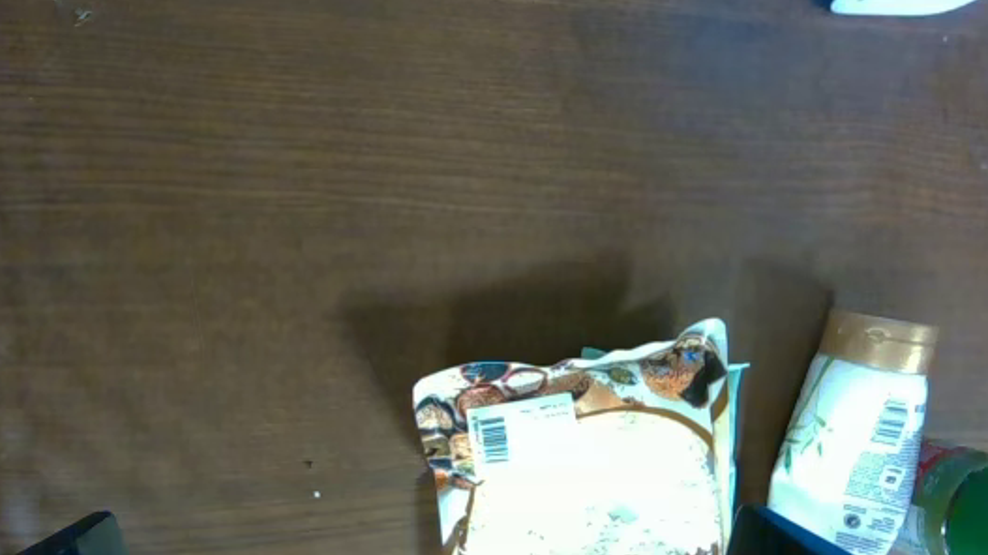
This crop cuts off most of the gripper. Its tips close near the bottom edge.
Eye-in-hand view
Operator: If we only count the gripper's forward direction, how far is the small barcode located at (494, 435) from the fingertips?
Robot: 15.9 cm
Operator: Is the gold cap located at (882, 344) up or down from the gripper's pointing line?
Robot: Down
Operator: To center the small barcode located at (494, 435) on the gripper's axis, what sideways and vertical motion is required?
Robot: Right 2.9 cm; down 9.5 cm
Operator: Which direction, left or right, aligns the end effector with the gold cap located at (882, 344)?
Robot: Right
